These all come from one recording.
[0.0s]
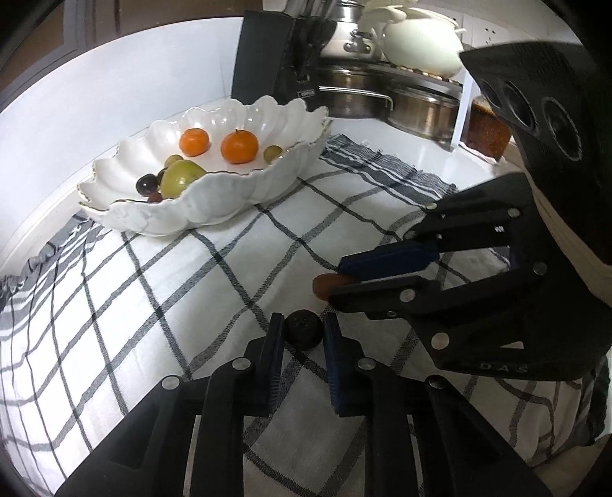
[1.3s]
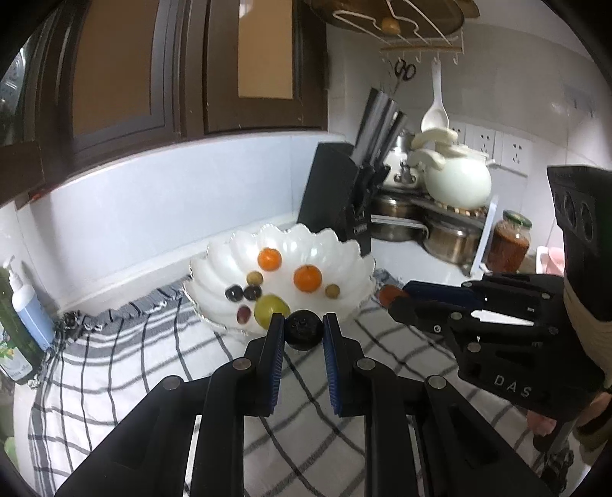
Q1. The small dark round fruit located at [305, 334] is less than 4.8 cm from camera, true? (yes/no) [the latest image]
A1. No.

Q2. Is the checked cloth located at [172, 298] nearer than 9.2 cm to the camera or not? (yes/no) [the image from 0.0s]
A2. No.

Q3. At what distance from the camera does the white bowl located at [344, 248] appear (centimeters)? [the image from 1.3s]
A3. The white bowl located at [344, 248] sits about 41.1 cm away.

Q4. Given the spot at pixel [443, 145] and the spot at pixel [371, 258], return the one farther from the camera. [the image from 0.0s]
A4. I'd go with the spot at pixel [443, 145].

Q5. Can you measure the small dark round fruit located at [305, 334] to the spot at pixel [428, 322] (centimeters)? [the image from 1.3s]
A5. I get 7.3 cm.

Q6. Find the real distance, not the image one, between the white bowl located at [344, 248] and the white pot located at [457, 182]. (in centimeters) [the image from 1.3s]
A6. Around 26.4 cm.

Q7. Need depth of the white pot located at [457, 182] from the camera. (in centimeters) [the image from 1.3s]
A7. Close to 36.4 cm.

